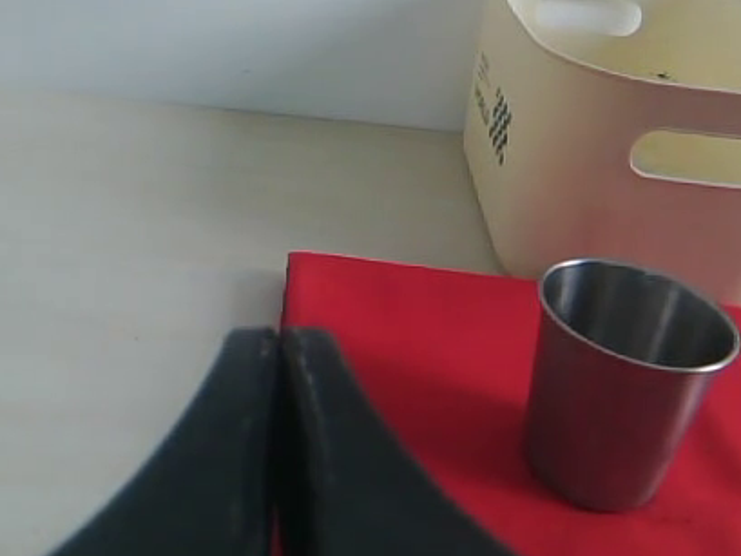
Question: Estimate how far from the lens the cup is. Report lengths in m.
Answer: 0.329 m.

Question: Can you estimate how long the cup is? Report lengths in m.
Answer: 0.099 m.

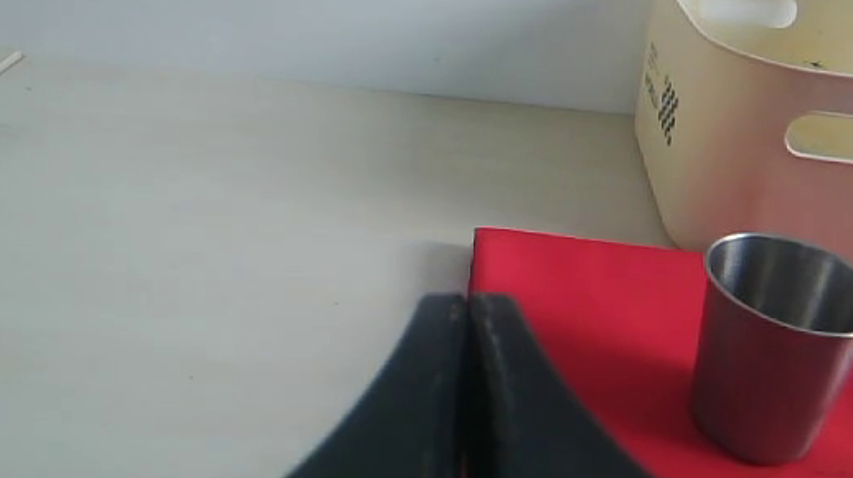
Question: Estimate how far from the lens the cup is. Report lengths in m.
Answer: 0.330 m.

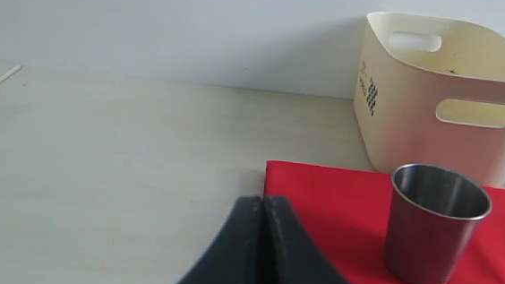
Question: Estimate how far from the lens the cup is. Report lengths in m.
Answer: 0.326 m.

